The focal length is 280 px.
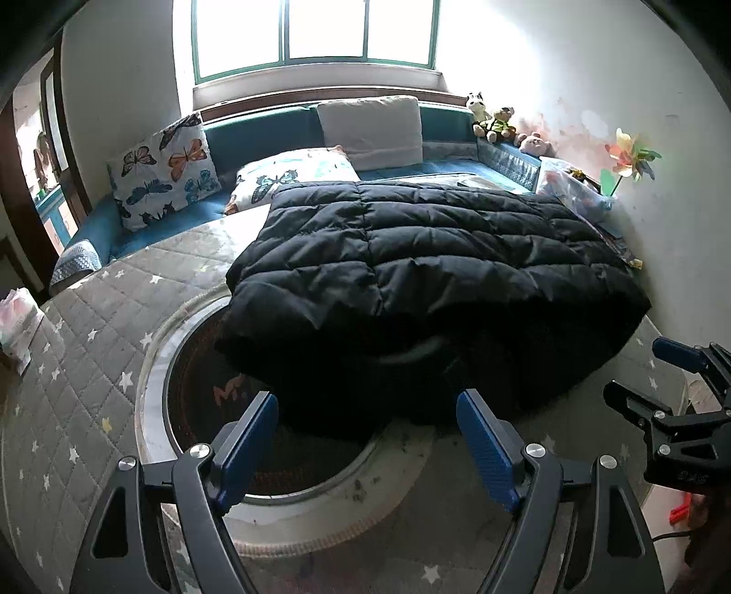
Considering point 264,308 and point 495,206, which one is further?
point 495,206

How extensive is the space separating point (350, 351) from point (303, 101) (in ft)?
6.77

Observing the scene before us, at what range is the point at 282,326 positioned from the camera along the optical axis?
198mm

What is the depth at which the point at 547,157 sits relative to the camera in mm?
1257

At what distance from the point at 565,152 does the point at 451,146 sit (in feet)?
2.76

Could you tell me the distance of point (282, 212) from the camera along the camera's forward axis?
0.27 metres

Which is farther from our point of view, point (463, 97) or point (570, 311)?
point (463, 97)

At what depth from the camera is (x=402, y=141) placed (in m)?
1.53

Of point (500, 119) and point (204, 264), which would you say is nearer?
point (204, 264)

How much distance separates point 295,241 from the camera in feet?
0.81

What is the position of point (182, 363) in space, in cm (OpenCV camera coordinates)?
(-22.0, 5.8, 27.7)

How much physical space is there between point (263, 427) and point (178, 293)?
1.191 ft

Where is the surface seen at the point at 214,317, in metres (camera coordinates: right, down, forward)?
(-0.199, 0.004, 0.325)

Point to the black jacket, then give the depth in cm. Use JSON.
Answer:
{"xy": [425, 270], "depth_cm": 22.6}

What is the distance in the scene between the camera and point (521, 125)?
146.4 centimetres

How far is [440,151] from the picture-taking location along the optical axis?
1712mm

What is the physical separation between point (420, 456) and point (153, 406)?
29.0 centimetres

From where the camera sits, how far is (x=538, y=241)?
0.26 metres
